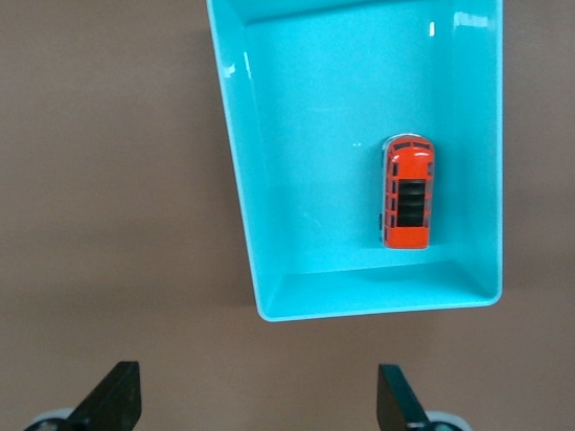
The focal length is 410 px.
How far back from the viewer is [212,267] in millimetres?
518

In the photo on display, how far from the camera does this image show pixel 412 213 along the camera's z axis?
1.388 feet

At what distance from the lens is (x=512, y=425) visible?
0.528 metres

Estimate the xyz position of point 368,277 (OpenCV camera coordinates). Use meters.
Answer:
(0.095, 0.073, 0.474)

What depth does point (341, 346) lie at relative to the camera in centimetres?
52.6

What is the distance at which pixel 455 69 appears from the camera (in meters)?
0.422

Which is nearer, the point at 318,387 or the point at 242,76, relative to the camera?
the point at 242,76

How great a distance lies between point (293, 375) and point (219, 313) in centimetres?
13.2

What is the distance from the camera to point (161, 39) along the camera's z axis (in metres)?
0.457

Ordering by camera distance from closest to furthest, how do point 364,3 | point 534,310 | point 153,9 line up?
point 364,3, point 153,9, point 534,310

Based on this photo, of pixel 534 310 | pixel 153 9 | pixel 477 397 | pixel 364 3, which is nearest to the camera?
pixel 364 3

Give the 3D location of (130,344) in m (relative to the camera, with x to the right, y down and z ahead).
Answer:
(-0.219, 0.180, 0.557)

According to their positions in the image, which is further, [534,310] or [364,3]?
[534,310]

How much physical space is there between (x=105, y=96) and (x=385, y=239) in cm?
36.4

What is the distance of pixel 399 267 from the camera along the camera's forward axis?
1.601 feet

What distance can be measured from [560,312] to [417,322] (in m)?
0.172

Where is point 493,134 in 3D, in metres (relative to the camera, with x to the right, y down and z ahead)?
(0.183, -0.072, 0.357)

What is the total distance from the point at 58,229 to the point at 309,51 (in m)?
0.388

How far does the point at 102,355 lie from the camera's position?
56.6 cm

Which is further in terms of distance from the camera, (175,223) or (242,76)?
(175,223)

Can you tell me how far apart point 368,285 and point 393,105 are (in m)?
0.203

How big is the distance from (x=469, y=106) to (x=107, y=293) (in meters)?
0.495

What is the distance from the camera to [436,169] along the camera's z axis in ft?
1.515
